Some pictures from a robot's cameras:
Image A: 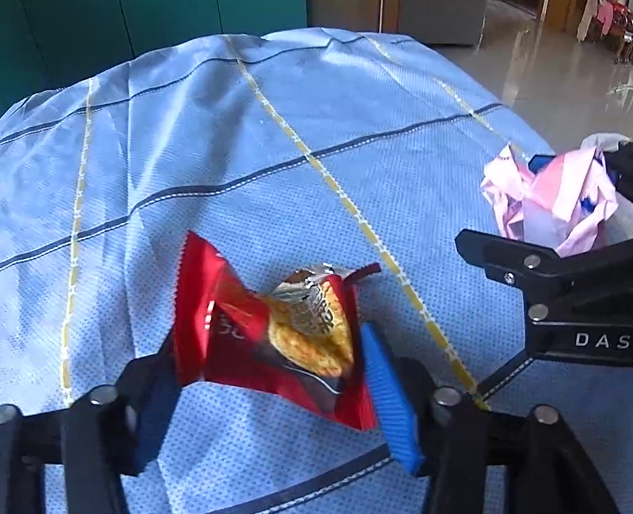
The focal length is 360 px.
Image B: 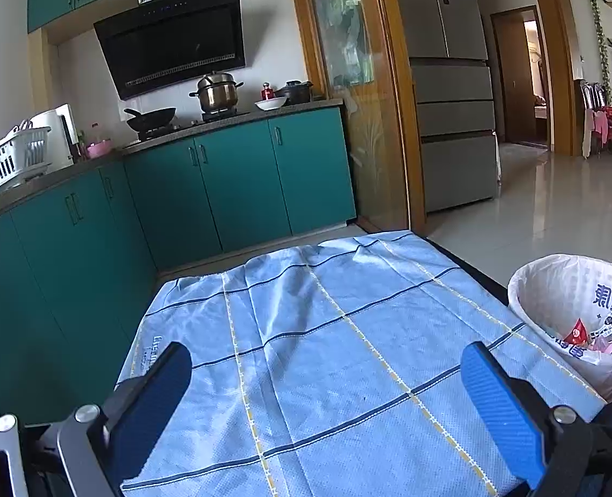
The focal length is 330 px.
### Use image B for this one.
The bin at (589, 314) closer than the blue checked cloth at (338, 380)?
No

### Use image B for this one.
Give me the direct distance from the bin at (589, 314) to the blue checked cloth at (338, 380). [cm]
50.2cm

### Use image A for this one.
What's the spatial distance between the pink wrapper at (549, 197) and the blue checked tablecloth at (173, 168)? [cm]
20.9cm

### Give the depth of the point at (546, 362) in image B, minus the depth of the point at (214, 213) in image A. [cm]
9.2cm

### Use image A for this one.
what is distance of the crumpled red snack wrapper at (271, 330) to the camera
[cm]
10.8cm

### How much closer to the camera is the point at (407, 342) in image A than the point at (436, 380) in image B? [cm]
16.2cm

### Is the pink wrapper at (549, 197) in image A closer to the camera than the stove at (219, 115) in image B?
Yes

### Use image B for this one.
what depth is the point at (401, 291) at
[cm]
47.3cm

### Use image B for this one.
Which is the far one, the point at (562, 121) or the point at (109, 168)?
The point at (562, 121)

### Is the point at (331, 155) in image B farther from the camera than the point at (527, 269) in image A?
Yes

